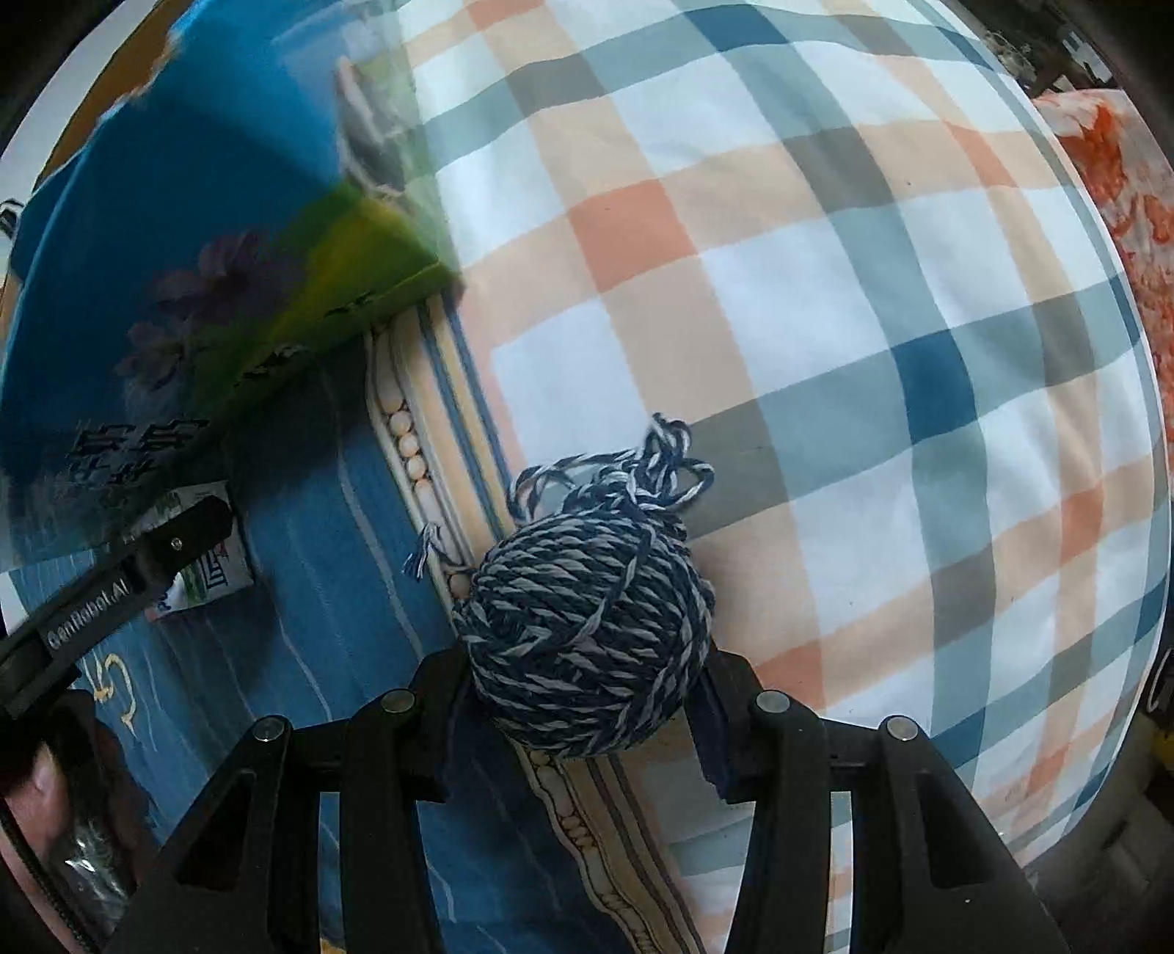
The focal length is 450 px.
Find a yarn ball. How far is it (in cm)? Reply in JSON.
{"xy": [588, 623], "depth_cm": 8.1}
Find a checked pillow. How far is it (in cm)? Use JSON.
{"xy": [807, 329], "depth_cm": 11.6}
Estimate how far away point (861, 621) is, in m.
0.119
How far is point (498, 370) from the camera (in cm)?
12.7
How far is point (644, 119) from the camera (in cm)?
11.4
